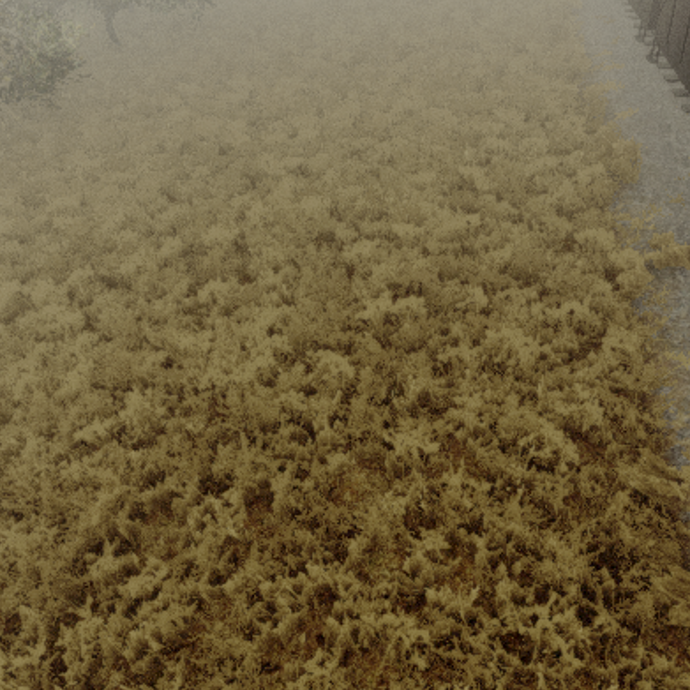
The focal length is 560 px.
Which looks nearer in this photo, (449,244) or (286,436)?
(286,436)

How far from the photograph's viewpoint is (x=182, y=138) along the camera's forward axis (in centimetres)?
1475

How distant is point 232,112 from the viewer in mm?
16111

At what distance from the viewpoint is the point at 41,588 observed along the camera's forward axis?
621 cm

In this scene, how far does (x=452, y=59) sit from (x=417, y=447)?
14.7 m

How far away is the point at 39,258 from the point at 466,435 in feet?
29.7

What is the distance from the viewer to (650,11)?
1280cm

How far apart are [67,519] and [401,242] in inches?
266

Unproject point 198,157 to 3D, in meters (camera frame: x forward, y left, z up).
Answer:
(13.93, 3.74, 4.83)

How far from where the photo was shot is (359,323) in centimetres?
880

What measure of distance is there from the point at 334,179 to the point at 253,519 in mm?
7602

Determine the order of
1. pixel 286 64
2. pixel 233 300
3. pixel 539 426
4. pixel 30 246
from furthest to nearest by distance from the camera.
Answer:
1. pixel 286 64
2. pixel 30 246
3. pixel 233 300
4. pixel 539 426

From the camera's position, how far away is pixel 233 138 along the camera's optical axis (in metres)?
14.5

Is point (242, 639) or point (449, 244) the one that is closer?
point (242, 639)

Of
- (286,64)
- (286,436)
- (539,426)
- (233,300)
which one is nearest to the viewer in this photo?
(539,426)

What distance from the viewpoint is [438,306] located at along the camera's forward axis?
909 cm

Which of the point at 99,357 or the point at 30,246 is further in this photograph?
the point at 30,246

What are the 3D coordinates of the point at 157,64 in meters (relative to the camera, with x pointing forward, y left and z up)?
(20.61, 7.26, 10.93)

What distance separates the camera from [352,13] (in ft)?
75.4

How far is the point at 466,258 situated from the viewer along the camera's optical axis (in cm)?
924

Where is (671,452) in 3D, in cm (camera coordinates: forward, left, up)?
(670, -377, -118)

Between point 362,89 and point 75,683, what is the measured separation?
51.0 ft

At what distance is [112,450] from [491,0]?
24.4 m
